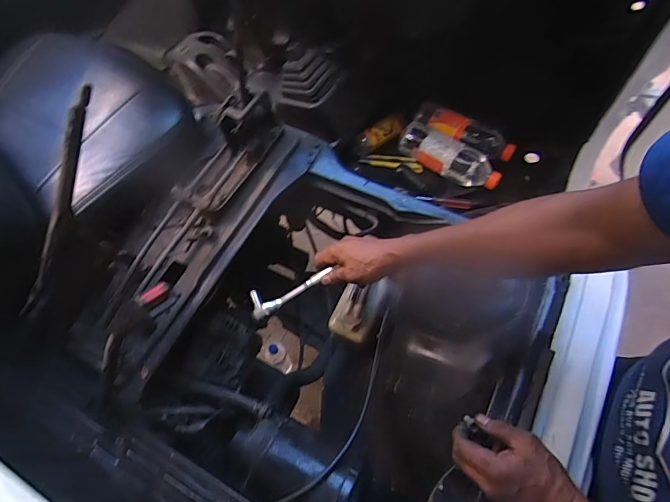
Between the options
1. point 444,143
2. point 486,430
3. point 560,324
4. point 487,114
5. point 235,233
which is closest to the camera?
point 486,430

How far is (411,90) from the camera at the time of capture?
3.310 feet

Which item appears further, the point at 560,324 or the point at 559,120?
the point at 559,120

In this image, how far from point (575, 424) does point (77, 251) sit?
0.701 metres

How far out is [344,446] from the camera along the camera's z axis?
1.967ft

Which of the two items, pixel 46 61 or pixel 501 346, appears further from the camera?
pixel 46 61

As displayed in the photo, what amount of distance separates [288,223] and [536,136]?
2.227 ft

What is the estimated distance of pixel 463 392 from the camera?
0.575 meters

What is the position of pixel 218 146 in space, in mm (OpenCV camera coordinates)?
(-208, -187, 735)

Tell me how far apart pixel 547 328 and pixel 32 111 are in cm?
91.5

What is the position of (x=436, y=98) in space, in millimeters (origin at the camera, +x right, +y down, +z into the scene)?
(251, -378, 1021)

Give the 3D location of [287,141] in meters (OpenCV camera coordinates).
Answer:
(-0.089, -0.204, 0.764)

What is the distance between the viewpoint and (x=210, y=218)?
2.289ft

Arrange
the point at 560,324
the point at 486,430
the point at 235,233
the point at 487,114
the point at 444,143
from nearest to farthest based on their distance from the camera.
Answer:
1. the point at 486,430
2. the point at 560,324
3. the point at 235,233
4. the point at 444,143
5. the point at 487,114

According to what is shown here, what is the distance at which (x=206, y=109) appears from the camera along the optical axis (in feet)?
2.705

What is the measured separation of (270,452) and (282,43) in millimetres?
951

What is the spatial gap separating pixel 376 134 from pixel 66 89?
636 millimetres

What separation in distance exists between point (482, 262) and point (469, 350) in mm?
182

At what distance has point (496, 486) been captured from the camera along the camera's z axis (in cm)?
44.5

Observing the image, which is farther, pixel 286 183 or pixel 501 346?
pixel 286 183

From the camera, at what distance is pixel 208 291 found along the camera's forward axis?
65.5 cm

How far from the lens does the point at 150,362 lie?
0.600m

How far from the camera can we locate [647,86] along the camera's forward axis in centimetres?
85.4
